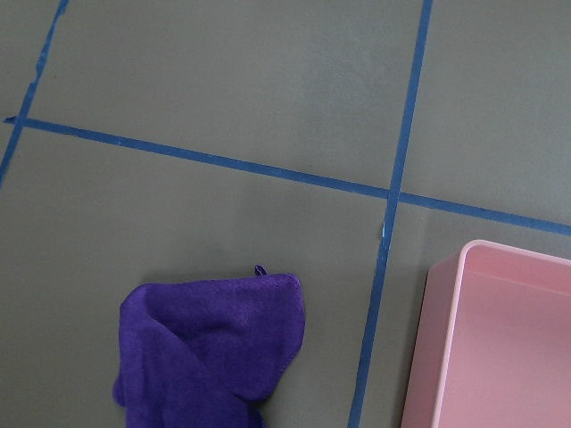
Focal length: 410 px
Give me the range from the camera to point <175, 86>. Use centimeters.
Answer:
I'd say 44.6 centimeters.
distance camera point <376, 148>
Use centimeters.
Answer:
About 42.6 centimeters from the camera.
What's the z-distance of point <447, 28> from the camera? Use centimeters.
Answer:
Roughly 45.0 centimeters.
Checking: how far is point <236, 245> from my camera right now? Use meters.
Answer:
Estimated at 0.413 meters.
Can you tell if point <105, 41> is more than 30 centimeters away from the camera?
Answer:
Yes.
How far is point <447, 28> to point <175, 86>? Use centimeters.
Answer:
Approximately 30.3 centimeters.
